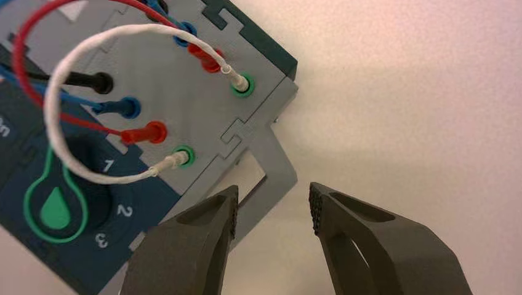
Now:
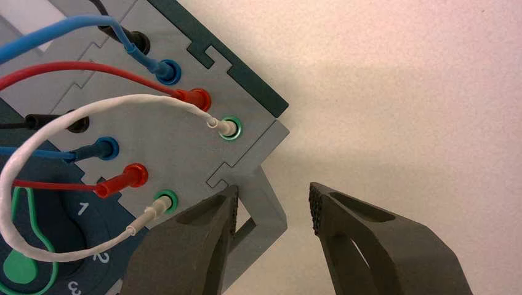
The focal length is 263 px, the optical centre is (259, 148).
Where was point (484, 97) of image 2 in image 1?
[491, 95]
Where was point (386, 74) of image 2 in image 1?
[391, 71]
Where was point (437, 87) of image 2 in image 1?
[444, 85]
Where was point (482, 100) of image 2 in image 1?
[490, 98]
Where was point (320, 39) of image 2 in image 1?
[327, 37]
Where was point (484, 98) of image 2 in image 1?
[491, 96]
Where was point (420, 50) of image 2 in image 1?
[426, 48]
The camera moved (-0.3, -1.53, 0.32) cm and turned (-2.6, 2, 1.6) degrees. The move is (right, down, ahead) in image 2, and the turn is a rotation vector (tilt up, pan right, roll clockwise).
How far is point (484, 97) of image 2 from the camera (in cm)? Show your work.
In image 1: (491, 95)
Lens distortion: small
With the camera's turn undone = (491, 95) rotated by (2.6, -2, -1.6) degrees = (476, 78)
Disparity in y = 78 - 97 = -19 px
Pixels from centre = 78 - 148 = -70 px
Depth = (focal length · move down - pixels from centre · move ahead) / disparity = (263 · (-1.53) - (-70) · 0.32) / (-19) = (-402.39 - (-22.4)) / (-19) = -379.99 / (-19) = 20.0 cm
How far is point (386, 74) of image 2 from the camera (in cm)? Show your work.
In image 1: (391, 71)
Lens distortion: small
With the camera's turn undone = (391, 71) rotated by (2.6, -2, -1.6) degrees = (379, 56)
Disparity in y = 56 - 74 = -18 px
Pixels from centre = 56 - 148 = -92 px
Depth = (focal length · move down - pixels from centre · move ahead) / disparity = (263 · (-1.53) - (-92) · 0.32) / (-18) = (-402.39 - (-29.44)) / (-18) = -372.95 / (-18) = 20.7 cm
